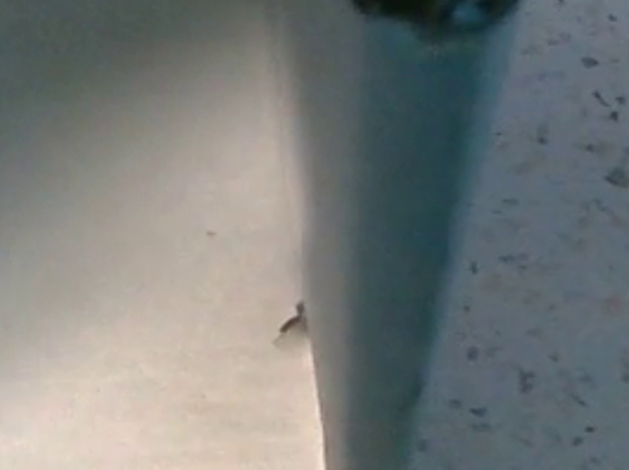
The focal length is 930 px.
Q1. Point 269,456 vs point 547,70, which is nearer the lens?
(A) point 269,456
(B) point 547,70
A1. A

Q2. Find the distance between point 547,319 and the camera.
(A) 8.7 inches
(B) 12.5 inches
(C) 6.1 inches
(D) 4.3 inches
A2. C

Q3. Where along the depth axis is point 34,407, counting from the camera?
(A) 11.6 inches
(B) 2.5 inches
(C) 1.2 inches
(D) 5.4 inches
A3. D

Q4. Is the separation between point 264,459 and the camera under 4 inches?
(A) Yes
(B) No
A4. B

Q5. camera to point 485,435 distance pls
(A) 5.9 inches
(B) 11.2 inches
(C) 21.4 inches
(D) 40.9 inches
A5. A

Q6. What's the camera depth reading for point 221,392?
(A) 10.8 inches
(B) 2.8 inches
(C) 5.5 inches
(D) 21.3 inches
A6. C

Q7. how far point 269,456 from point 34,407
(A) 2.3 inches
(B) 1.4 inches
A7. B

